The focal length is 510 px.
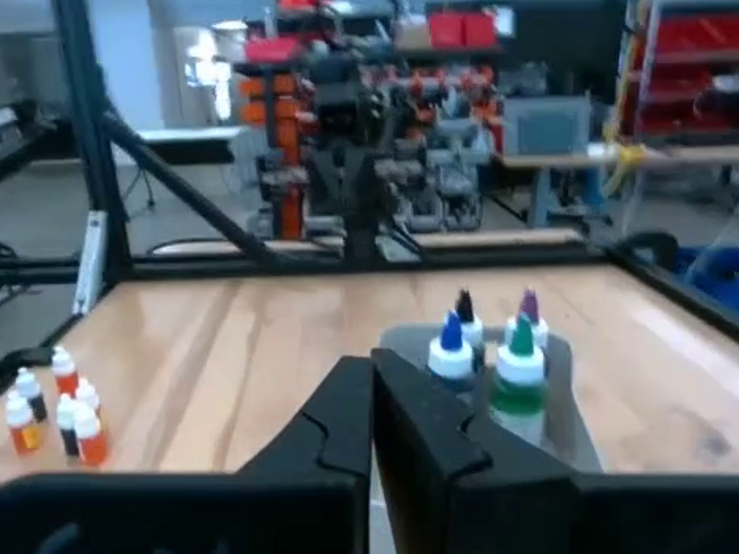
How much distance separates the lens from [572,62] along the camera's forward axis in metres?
3.670

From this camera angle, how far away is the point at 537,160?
2.216m

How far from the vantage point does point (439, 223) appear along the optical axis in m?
2.289

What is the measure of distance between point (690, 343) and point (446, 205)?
1.812 m

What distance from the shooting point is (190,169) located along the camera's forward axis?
3.491 metres

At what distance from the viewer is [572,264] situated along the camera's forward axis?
2.516 ft

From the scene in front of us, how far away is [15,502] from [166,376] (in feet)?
1.604

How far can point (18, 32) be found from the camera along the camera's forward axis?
13.445ft

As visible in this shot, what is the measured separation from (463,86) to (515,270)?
64.56 inches

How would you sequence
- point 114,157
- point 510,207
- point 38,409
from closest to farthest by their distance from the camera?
point 38,409, point 114,157, point 510,207

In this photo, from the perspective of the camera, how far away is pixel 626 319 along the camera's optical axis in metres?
0.603

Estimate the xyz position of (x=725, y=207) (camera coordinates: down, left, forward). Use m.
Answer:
(-0.501, -2.551, 3.929)

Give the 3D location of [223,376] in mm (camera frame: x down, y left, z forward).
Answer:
(96, 142, 485)

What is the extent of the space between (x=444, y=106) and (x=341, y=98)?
5.827 feet

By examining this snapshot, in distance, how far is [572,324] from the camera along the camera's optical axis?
59.0cm

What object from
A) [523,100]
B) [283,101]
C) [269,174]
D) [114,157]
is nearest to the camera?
[269,174]

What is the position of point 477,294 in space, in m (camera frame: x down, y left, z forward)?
(0.022, -0.137, 0.673)

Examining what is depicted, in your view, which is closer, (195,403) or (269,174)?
(195,403)

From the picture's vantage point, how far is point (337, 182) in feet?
1.723

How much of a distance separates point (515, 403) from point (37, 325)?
2754 mm

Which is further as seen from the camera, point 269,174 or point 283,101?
point 283,101

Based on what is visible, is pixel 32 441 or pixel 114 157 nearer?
pixel 32 441

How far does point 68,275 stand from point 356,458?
793 mm
